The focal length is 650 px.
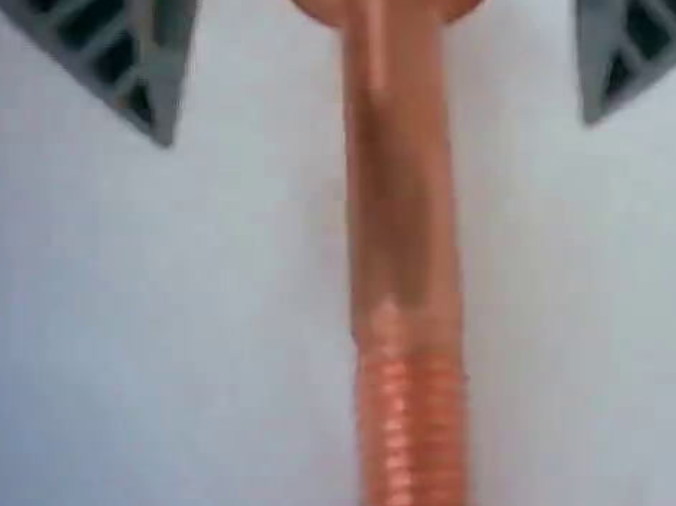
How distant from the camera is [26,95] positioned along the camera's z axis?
5.58 inches

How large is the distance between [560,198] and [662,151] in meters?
0.023

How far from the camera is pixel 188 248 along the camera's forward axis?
0.510 ft

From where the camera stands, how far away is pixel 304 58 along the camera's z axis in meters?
0.138

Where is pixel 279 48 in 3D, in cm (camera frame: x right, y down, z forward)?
(-1.2, -4.3, 13.7)

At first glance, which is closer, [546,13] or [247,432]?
[546,13]

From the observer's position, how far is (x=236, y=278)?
0.159 m

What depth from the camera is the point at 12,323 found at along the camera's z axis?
0.169m

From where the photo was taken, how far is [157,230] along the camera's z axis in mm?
154

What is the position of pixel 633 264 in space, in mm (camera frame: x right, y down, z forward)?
(71, 3, 153)

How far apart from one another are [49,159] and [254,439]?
9.2 cm

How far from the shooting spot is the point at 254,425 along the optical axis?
0.182 metres

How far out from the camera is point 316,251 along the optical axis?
0.155m

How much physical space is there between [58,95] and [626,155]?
0.408ft

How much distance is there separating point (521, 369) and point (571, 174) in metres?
0.054

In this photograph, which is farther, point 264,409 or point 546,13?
point 264,409
